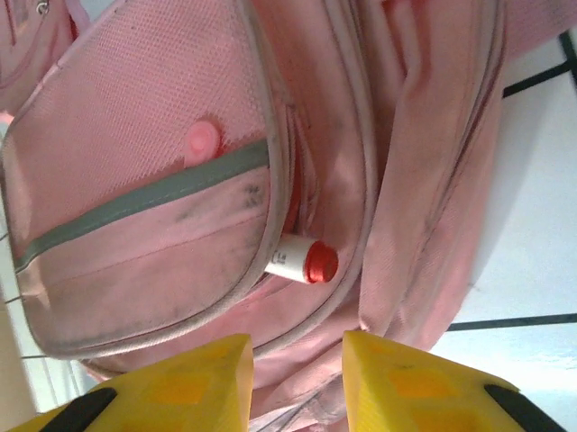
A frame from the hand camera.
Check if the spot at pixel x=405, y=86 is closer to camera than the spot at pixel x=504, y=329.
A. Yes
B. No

A. Yes

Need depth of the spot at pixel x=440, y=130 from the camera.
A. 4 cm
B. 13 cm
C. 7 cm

B. 13 cm

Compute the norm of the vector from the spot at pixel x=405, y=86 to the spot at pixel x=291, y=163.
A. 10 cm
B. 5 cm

B. 5 cm

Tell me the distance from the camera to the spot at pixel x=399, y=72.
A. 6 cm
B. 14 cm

B. 14 cm

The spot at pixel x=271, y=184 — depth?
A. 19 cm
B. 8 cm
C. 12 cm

C. 12 cm

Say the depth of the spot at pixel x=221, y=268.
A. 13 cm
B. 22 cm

A. 13 cm

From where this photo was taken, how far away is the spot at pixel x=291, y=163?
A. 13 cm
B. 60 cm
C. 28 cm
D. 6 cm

A. 13 cm

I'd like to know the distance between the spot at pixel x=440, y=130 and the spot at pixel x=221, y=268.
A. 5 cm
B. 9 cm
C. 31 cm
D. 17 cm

B. 9 cm

